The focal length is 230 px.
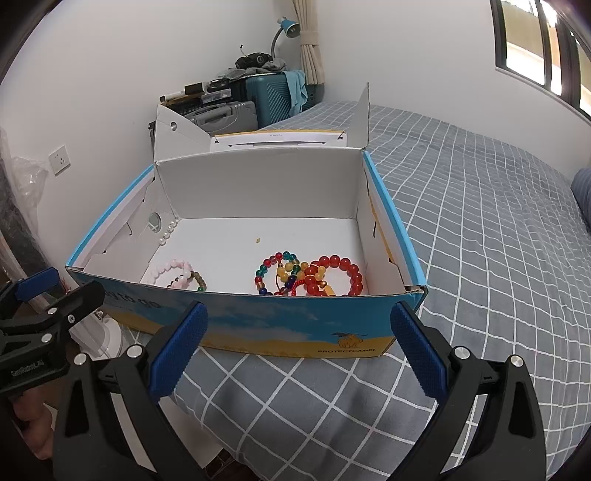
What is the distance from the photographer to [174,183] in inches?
13.10

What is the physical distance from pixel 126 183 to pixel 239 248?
2.796 feet

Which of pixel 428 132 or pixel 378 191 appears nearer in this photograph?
pixel 378 191

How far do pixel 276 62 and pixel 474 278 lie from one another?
122.9 cm

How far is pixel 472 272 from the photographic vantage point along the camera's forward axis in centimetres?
26.1

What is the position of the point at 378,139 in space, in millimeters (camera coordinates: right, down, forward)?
(286, -381, 760)

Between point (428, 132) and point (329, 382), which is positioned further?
point (428, 132)

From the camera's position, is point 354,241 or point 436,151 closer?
point 354,241

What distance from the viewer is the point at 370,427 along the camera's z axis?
14.4 centimetres

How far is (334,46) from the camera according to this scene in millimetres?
931

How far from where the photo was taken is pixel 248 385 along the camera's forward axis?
18.3 cm

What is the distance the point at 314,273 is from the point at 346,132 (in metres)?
0.398

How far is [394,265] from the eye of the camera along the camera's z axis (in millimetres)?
173

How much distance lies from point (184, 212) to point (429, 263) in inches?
16.22

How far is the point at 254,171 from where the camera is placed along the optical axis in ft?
1.045

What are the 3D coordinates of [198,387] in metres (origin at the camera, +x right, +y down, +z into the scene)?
(-0.107, 0.151, 0.181)

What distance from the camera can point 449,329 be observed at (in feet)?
0.681
